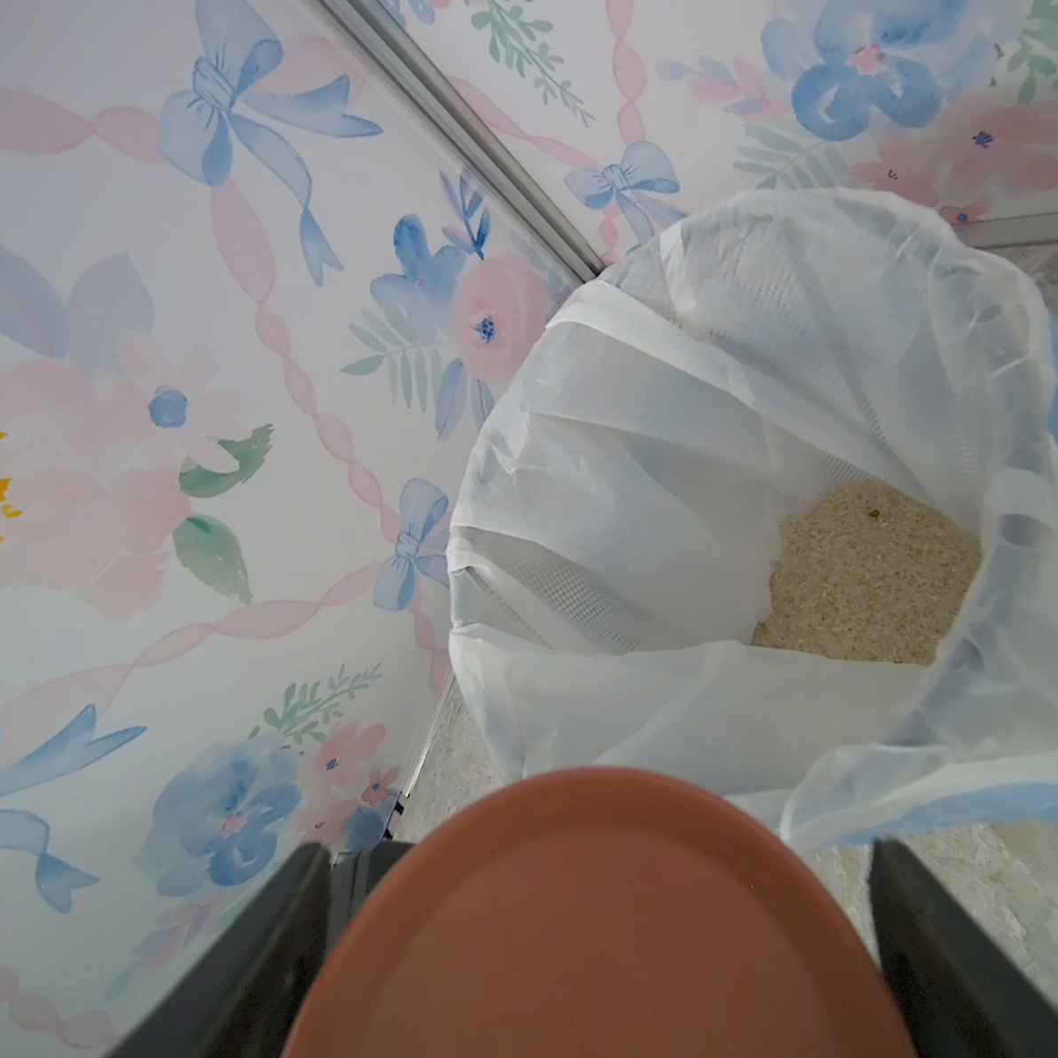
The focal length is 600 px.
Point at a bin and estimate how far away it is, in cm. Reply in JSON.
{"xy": [725, 371], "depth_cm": 30.9}
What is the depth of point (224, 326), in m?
0.518
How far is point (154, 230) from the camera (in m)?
0.472
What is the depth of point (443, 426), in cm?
69.2
